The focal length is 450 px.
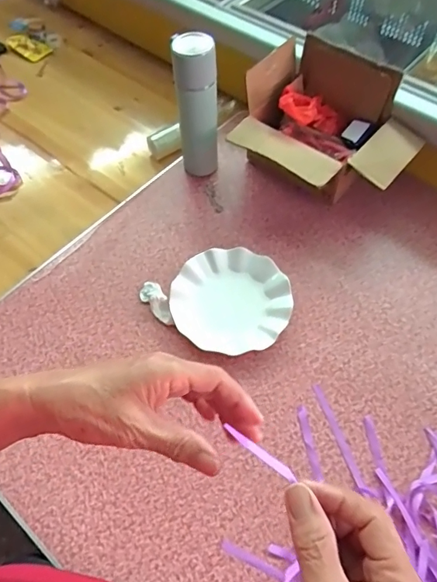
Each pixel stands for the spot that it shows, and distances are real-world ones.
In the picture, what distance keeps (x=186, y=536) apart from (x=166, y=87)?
878 millimetres

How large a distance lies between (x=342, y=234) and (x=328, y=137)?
172 mm

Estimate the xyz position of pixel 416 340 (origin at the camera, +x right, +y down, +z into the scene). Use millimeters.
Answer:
(297, 74, 679)

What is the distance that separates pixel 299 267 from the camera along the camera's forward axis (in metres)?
0.749

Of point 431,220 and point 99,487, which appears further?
point 431,220

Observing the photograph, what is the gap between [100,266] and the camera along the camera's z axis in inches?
29.89

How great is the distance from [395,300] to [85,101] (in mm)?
802

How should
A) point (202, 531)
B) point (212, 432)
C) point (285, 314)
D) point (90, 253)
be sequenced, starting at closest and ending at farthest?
point (202, 531)
point (212, 432)
point (285, 314)
point (90, 253)

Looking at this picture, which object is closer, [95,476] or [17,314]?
[95,476]

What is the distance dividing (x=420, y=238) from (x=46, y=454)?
0.678 meters

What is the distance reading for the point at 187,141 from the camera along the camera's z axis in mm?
777

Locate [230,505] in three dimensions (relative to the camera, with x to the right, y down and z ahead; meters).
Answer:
(0.015, 0.269, 0.568)

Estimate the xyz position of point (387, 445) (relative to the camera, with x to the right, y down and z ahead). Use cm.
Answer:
(22.5, 20.6, 60.4)

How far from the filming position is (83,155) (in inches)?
38.69

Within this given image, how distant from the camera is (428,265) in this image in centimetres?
75.0

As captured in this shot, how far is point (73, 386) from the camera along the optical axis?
0.982 ft

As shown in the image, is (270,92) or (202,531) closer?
(202,531)

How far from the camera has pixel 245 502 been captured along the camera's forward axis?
0.569 meters

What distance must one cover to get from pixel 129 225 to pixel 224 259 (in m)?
0.189

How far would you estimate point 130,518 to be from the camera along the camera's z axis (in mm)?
562

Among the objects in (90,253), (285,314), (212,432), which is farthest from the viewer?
(90,253)

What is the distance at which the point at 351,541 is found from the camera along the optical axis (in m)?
0.282

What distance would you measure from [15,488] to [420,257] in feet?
2.290
